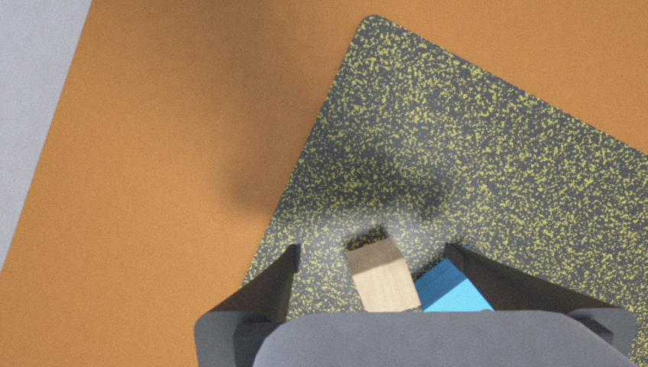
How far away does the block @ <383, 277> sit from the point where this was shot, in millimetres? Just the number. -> 142
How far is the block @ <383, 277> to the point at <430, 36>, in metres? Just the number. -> 0.146
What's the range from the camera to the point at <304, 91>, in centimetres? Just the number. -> 15.8
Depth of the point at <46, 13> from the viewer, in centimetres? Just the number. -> 31.6
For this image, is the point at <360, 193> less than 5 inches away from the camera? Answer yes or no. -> No.
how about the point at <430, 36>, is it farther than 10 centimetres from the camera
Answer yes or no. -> Yes.
